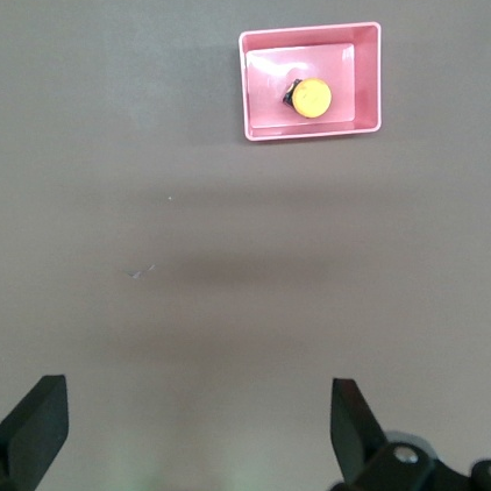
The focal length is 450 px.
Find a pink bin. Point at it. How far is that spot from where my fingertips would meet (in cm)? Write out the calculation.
Where the fingertips would meet: pixel (203, 390), depth ~ 16.4 cm
Pink bin: pixel (340, 55), depth ~ 52.1 cm
Ahead = object depth - fingertip depth = 52.1 - 16.4 = 35.7 cm
Right of the fingertips ~ 13.5 cm
Down from the fingertips ~ -25.8 cm
Distance = sqrt(ahead**2 + right**2 + down**2) = sqrt(35.7**2 + 13.5**2 + (-25.8)**2) = 46.1 cm
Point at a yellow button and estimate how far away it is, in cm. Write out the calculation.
Location: (312, 95)
Opposite edges: (292, 97), (331, 97)
Span in pixels = 331 - 292 = 39 px
Real span ~ 3.9 cm
Depth = focal length * real span / span in pixels = 450 * 3.9 / 39 = 45.0 cm
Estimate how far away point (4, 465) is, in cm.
11.0
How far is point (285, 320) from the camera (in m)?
0.601
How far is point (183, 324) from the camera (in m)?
0.600
